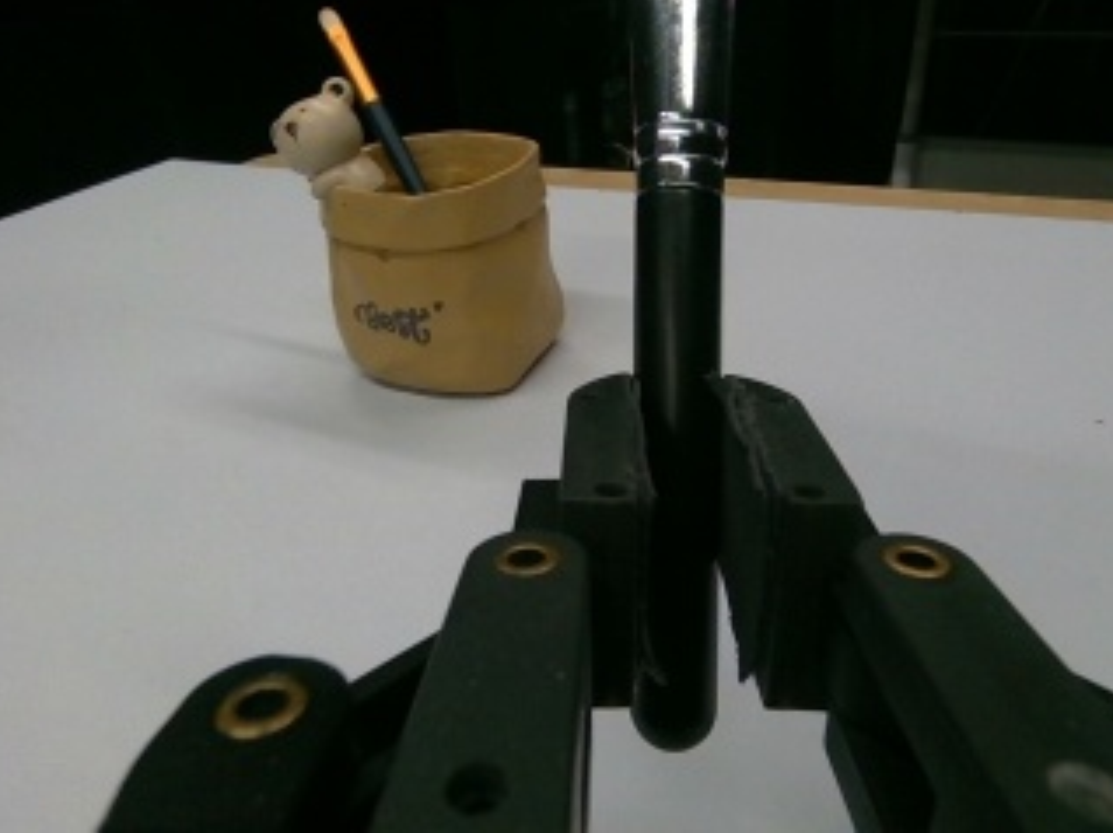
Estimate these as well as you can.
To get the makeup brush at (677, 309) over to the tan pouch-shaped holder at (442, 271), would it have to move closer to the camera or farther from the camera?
farther
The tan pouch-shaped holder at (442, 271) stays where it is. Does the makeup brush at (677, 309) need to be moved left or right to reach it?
left
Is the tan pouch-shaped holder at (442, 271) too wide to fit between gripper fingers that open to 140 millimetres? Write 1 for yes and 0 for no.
0
